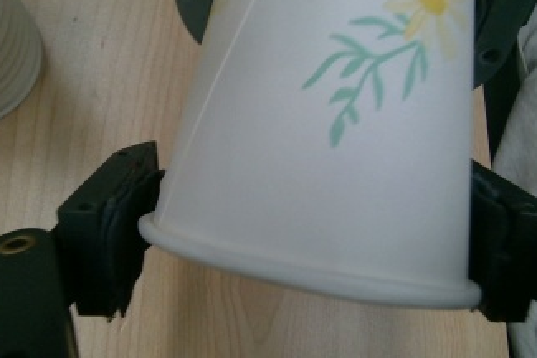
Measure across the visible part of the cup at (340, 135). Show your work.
True size ≈ 5.3 cm
Edge pixels: (179, 135), (470, 135)
Size in the image = 470 − 179 = 291 px
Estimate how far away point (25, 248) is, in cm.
6.4
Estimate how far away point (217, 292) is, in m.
0.154
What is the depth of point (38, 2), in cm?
16.5
